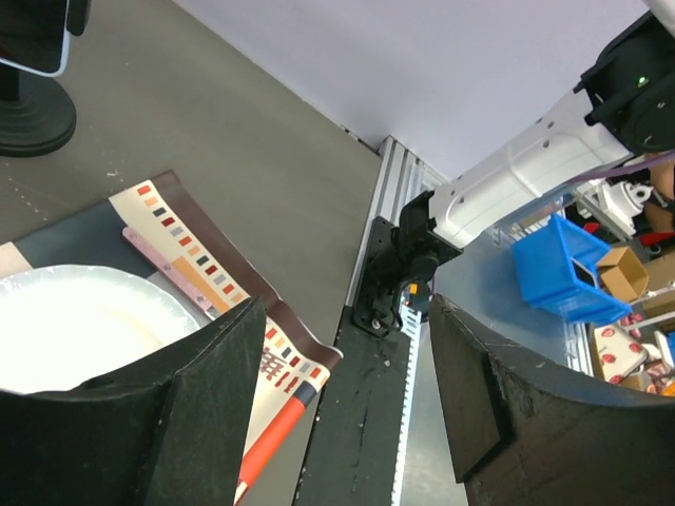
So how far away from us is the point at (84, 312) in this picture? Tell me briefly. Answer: Relative to the camera, the point at (84, 312) sits at a depth of 34.3 cm.
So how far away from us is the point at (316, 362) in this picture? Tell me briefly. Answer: Relative to the camera, the point at (316, 362) sits at a depth of 47.0 cm.
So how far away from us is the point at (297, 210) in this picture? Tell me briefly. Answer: Relative to the camera, the point at (297, 210) sits at a depth of 57.0 cm.
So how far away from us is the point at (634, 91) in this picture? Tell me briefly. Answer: Relative to the camera, the point at (634, 91) sits at a depth of 31.5 cm.
